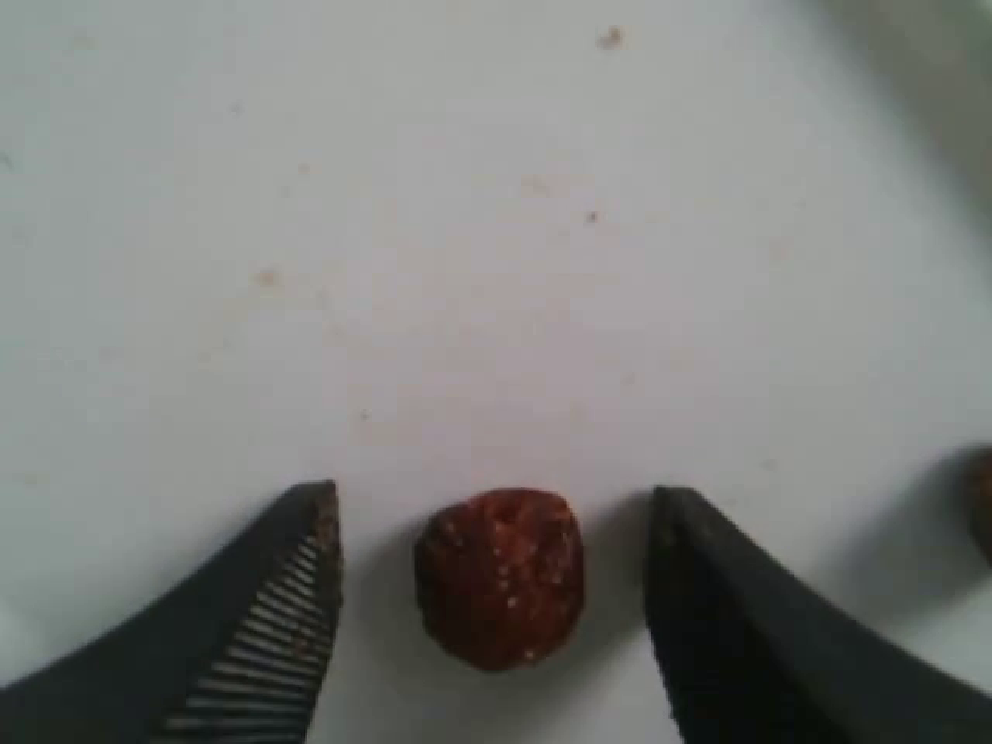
From this photo, how wide is the small wrinkled reddish-brown date at x=498, y=558, in millimetres?
The small wrinkled reddish-brown date at x=498, y=558 has a width of 24 mm.
